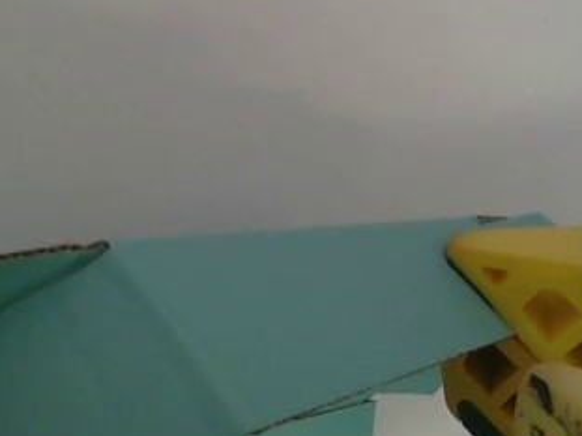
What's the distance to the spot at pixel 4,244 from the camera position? 20.6 cm.
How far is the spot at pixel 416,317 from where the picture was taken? 17.3 cm.
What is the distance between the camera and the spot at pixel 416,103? 35.3 cm.
